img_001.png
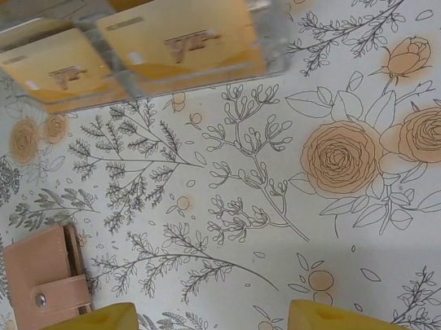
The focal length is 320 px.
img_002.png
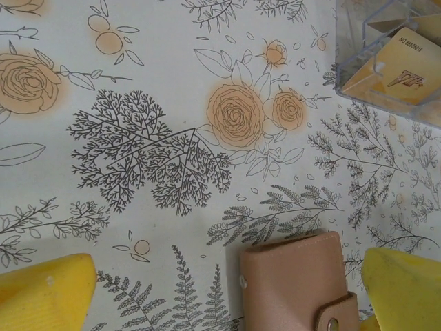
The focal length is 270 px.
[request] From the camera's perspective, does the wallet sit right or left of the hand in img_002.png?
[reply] right
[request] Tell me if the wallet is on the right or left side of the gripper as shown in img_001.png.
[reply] left
